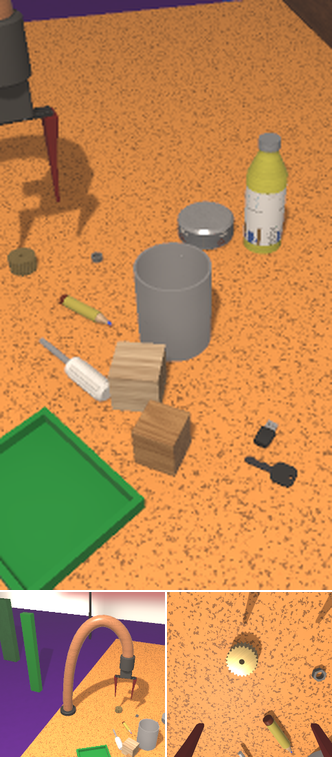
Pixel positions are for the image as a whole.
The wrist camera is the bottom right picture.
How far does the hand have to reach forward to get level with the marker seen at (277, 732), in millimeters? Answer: 99 millimeters.
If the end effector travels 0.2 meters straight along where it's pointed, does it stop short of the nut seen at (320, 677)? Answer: No.
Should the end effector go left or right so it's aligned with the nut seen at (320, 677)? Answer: Right.
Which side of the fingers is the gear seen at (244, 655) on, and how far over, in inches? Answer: 0.6 inches to the left.
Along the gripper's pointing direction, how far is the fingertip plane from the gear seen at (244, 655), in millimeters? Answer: 87 millimeters.
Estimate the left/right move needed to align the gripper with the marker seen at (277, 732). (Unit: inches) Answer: 1.4 inches to the right.
